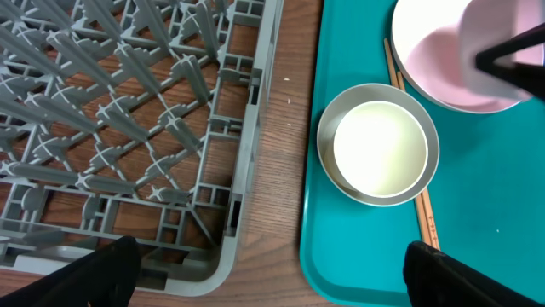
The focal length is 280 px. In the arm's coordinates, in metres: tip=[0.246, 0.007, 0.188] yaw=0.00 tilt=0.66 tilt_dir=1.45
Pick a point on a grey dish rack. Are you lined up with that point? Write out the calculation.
Grey dish rack: at (74, 30)
Where the gripper would land if it went straight down: (255, 225)
Offset right in the image: about -0.195 m
Offset up in the image: about 0.199 m
Image right, in the arm's axes = (cos(yaw), sin(yaw)) = (cos(0.00), sin(0.00)) = (1.000, 0.000)
Image up, in the arm's axes = (-sin(yaw), cos(yaw)) = (0.000, 1.000)
Move = offset right * image right + offset up * image up = -0.195 * (1.000, 0.000) + 0.199 * (0.000, 1.000) = (-0.195, 0.199) m
New position = tip + move = (0.246, 0.007) + (-0.195, 0.199) = (0.051, 0.206) m
Distance to move = sqrt((-0.195)^2 + 0.199^2) = 0.279 m
Lined up (within 0.02 m)? 0.279 >= 0.02, so no
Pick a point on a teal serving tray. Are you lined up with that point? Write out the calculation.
Teal serving tray: at (487, 186)
Where the gripper would land if it went straight down: (255, 225)
Offset right in the image: about 0.265 m
Offset up in the image: about 0.043 m
Image right, in the arm's axes = (cos(yaw), sin(yaw)) = (cos(0.00), sin(0.00)) = (1.000, 0.000)
Image up, in the arm's axes = (-sin(yaw), cos(yaw)) = (0.000, 1.000)
Move = offset right * image right + offset up * image up = 0.265 * (1.000, 0.000) + 0.043 * (0.000, 1.000) = (0.265, 0.043) m
New position = tip + move = (0.246, 0.007) + (0.265, 0.043) = (0.511, 0.050) m
Distance to move = sqrt(0.265^2 + 0.043^2) = 0.268 m
Lined up (within 0.02 m)? 0.268 >= 0.02, so no
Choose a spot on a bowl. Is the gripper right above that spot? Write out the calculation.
Bowl: at (370, 94)
Where the gripper would land if it went straight down: (255, 225)
Offset right in the image: about 0.111 m
Offset up in the image: about 0.129 m
Image right, in the arm's axes = (cos(yaw), sin(yaw)) = (cos(0.00), sin(0.00)) = (1.000, 0.000)
Image up, in the arm's axes = (-sin(yaw), cos(yaw)) = (0.000, 1.000)
Move = offset right * image right + offset up * image up = 0.111 * (1.000, 0.000) + 0.129 * (0.000, 1.000) = (0.111, 0.129) m
New position = tip + move = (0.246, 0.007) + (0.111, 0.129) = (0.357, 0.136) m
Distance to move = sqrt(0.111^2 + 0.129^2) = 0.170 m
Lined up (within 0.02 m)? 0.170 >= 0.02, so no
